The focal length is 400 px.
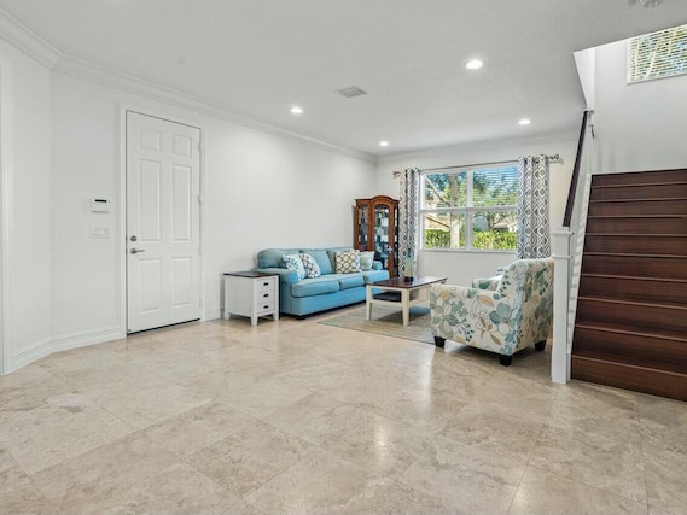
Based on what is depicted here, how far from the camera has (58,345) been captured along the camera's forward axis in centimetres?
369

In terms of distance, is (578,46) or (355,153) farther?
(355,153)

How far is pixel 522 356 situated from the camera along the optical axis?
352cm

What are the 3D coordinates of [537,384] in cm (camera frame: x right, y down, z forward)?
(140, 91, 282)

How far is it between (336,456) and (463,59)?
332 centimetres

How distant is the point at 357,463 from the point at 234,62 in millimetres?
3391

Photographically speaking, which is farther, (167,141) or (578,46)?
(167,141)

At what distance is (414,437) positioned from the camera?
209 centimetres

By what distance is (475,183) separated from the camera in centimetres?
676

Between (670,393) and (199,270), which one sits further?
(199,270)

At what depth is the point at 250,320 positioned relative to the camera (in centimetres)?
507

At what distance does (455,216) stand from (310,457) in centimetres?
578

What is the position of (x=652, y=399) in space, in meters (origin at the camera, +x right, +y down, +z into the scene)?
(2.01, 0.93, 2.53)

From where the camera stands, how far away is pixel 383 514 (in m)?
1.51

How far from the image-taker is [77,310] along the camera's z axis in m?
3.81

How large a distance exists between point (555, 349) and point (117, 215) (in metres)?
4.11

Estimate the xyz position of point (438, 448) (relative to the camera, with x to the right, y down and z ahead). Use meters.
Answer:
(0.48, 0.95, 1.98)

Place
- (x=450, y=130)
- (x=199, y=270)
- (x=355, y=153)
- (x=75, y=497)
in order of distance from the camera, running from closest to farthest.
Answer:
(x=75, y=497)
(x=199, y=270)
(x=450, y=130)
(x=355, y=153)

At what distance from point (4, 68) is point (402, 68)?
10.3ft

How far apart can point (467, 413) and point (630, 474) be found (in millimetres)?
831

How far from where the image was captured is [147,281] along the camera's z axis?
4327 millimetres

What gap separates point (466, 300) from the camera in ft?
11.2

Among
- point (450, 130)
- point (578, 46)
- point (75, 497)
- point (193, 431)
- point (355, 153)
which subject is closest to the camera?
point (75, 497)
